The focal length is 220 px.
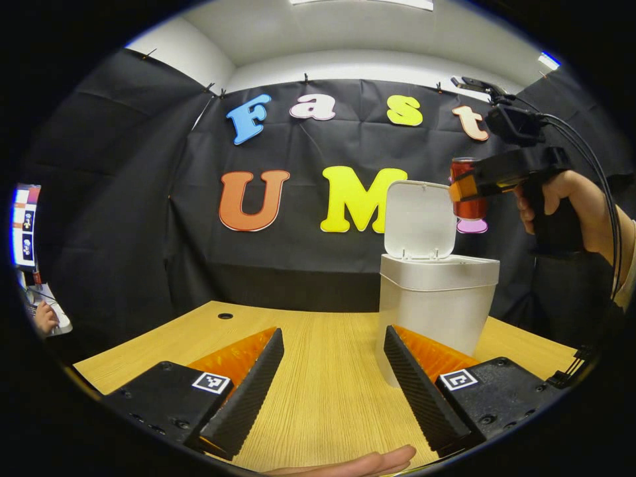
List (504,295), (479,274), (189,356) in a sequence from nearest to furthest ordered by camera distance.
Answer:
(479,274), (189,356), (504,295)

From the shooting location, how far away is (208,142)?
0.81 meters

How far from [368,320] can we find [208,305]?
586 mm

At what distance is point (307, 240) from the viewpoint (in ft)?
2.44

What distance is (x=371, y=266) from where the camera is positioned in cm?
71.8

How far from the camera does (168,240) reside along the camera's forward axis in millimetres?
742

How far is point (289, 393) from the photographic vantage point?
27.9 centimetres

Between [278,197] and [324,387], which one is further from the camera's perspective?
[278,197]

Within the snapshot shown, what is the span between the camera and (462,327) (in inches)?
10.25

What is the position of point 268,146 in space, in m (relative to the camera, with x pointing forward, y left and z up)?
(0.797, 0.213, 0.434)

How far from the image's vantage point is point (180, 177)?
78.2cm

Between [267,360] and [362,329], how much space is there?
1.772ft

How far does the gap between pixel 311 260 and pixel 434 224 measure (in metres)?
0.44

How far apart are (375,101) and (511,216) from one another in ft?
2.88

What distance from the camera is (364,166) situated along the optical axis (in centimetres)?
75.9

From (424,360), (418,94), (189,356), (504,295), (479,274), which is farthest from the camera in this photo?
(418,94)

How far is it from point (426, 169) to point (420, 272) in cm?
67.9

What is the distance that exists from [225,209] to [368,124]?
72.4 centimetres

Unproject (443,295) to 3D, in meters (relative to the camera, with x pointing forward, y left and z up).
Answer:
(0.260, -0.181, -0.094)

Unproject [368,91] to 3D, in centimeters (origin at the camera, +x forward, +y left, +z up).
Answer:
(81.8, -23.4, 85.8)

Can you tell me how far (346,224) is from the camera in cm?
74.1

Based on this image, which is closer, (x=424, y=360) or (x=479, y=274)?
(x=424, y=360)
